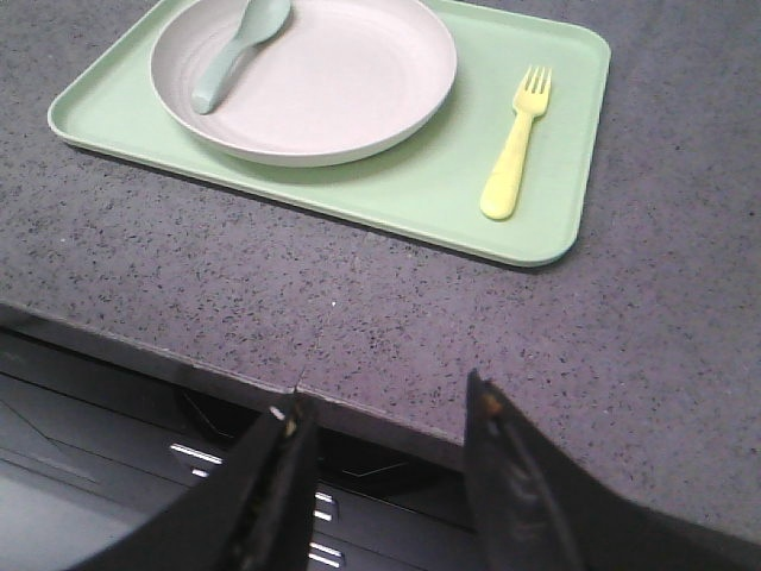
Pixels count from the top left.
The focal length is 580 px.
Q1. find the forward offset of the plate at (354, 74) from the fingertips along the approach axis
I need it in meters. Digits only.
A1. 0.391

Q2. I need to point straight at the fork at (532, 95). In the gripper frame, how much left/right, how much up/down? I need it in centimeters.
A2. 11.4 right; 3.9 up

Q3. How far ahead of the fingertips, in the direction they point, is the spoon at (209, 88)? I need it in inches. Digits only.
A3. 13.7

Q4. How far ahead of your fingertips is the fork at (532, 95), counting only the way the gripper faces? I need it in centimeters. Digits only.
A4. 37.7

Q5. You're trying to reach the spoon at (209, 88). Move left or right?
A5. left

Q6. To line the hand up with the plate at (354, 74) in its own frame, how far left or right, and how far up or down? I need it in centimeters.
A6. 2.3 left; 5.4 up

